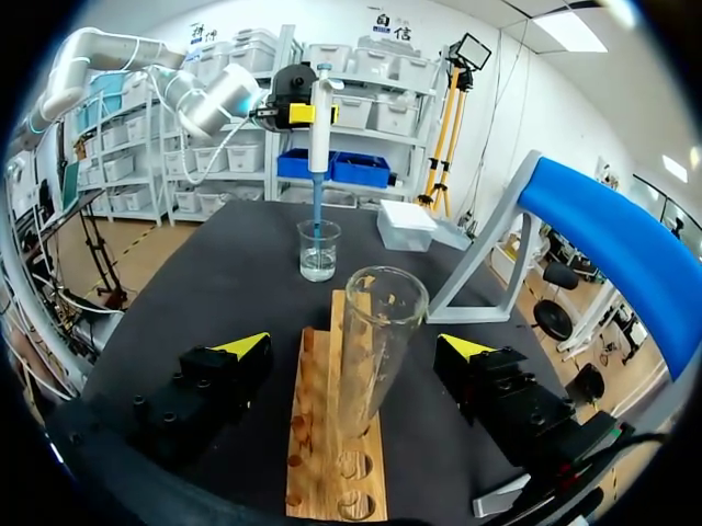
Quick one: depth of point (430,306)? 323 mm
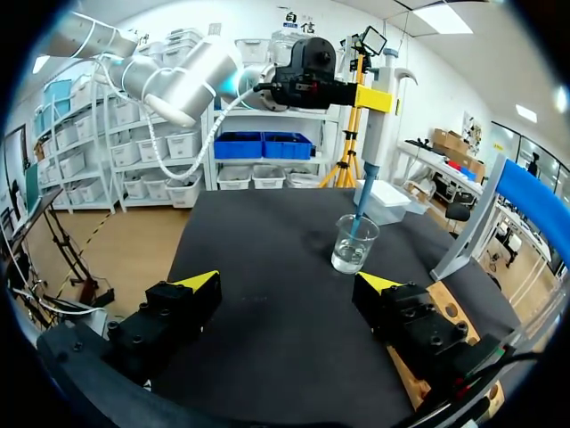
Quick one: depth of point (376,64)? 1693 mm
